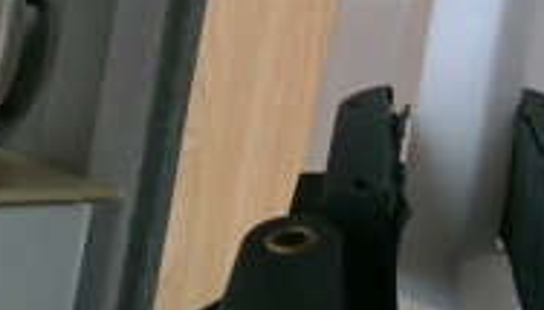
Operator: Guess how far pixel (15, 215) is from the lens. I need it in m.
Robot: 1.455 m
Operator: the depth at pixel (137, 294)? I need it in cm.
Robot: 155.6 cm
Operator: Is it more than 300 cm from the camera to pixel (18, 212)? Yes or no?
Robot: no
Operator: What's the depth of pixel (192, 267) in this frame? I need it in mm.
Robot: 507 mm
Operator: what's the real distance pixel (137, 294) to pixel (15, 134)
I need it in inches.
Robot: 28.0 in
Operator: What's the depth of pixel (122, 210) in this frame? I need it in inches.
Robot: 63.4 in
